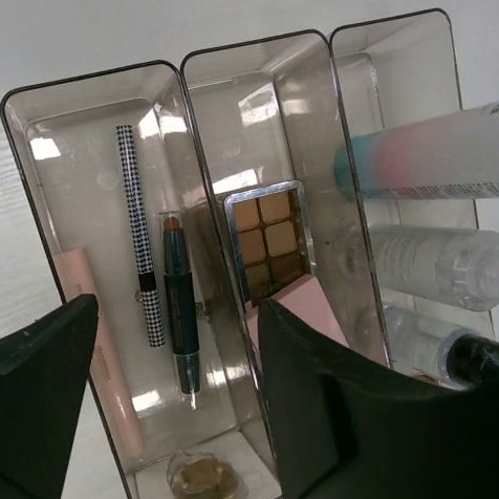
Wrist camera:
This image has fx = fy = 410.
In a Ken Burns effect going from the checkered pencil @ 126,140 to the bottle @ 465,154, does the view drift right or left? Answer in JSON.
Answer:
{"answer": "right"}
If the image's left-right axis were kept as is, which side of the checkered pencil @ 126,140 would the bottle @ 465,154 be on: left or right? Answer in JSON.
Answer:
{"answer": "right"}
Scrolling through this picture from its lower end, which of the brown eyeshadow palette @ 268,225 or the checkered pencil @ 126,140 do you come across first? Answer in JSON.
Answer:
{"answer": "the brown eyeshadow palette"}
